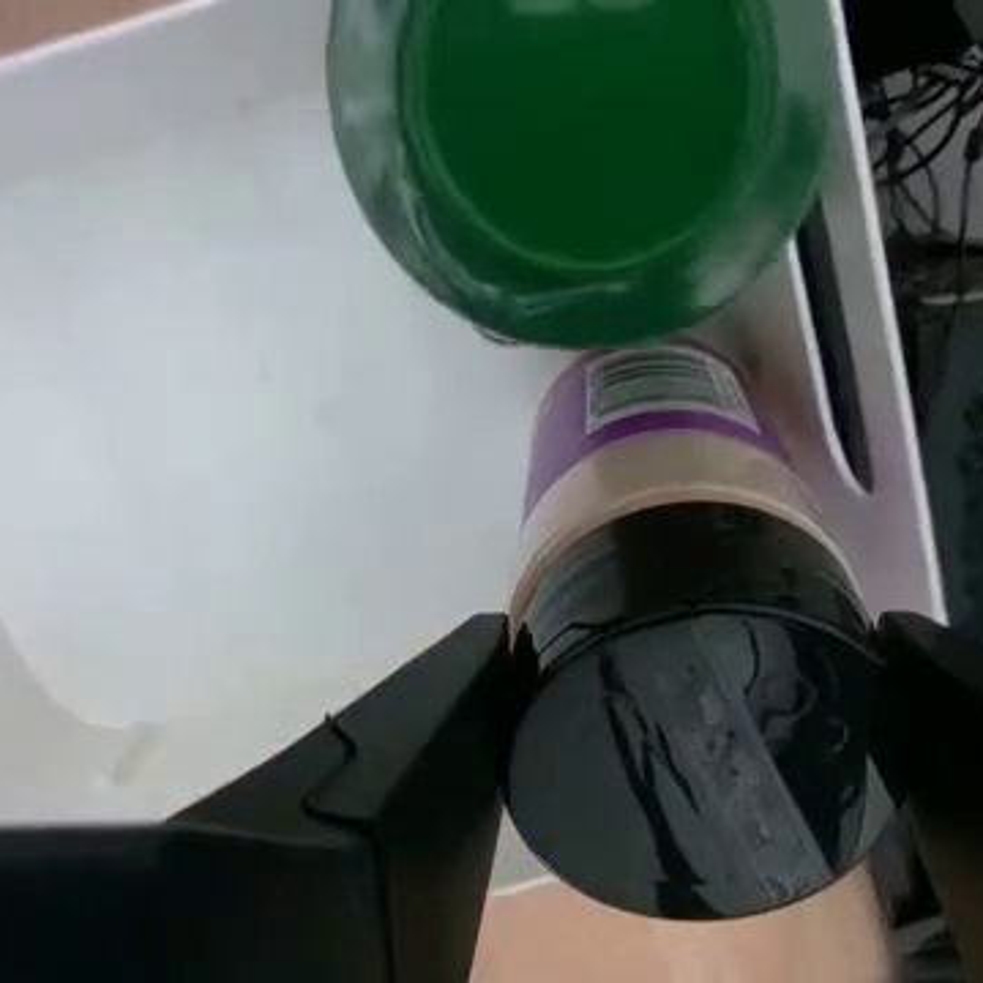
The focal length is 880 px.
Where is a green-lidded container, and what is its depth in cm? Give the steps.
Position in the image: (582, 137)
Endpoints: (348, 173), (817, 173)
Span in the image = 817 − 348 = 469 px
Physical span ≈ 4.2 cm
Depth = focal length × physical span ÷ span in the image = 880 × 4.2 ÷ 469 = 7.9 cm
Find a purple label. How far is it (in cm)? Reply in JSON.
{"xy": [643, 391], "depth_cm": 13.2}
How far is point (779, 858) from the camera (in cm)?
9.2
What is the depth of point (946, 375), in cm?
48.5
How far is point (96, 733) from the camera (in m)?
0.212
